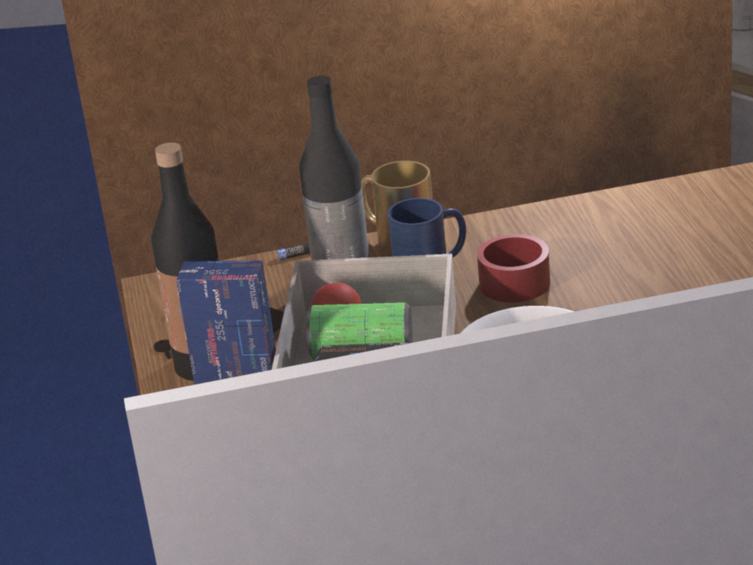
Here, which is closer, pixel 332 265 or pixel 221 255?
pixel 332 265

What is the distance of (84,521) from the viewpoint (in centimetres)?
349.4

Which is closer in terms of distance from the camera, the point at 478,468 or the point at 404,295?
the point at 478,468

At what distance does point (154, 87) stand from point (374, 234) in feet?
1.29

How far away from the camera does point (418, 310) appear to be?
2312 millimetres

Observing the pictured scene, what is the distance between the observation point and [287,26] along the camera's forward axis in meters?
2.59

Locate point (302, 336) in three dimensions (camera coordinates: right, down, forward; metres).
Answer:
(-0.093, 0.068, 2.286)

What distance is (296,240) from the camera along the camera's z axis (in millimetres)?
2766

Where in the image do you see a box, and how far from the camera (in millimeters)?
(226, 318), 2091 millimeters

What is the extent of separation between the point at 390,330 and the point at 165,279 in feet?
0.90

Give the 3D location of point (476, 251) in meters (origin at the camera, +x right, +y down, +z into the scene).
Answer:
(0.135, -0.041, 2.432)

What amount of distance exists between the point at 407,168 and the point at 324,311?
345 mm

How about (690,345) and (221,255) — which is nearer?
(690,345)

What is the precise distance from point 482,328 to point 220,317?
13.53 inches

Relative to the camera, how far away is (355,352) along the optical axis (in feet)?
6.95

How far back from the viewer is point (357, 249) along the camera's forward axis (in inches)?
91.21

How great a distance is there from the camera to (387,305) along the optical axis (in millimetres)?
2171

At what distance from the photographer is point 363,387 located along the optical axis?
166.0cm
